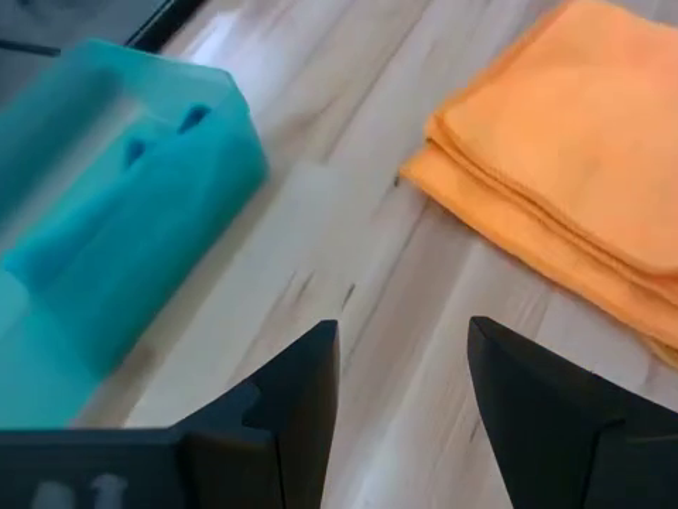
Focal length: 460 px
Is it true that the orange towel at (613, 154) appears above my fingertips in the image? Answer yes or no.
Yes
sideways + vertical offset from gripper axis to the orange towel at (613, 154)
Right: 11.7 centimeters and up: 2.7 centimeters
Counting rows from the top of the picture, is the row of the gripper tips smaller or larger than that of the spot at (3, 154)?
Larger
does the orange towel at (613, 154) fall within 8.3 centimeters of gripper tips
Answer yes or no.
No
